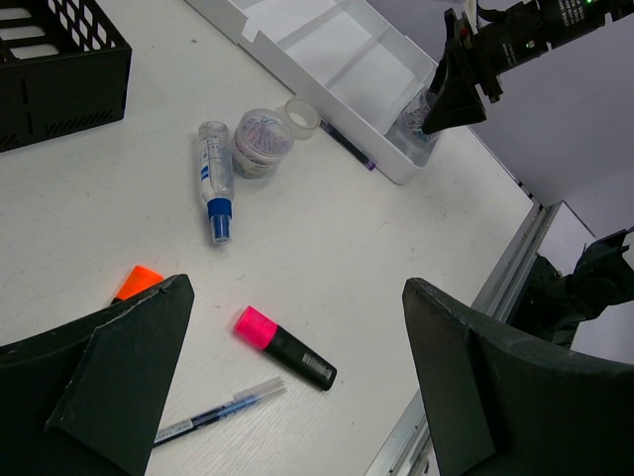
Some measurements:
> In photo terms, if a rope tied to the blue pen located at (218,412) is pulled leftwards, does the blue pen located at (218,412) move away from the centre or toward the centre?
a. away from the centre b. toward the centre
a. away from the centre
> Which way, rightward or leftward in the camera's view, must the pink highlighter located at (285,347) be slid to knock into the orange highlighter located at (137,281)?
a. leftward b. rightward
a. leftward
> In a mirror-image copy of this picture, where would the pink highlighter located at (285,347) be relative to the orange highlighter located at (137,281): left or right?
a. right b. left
b. left
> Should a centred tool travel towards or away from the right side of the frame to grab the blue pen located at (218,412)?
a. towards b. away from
b. away from
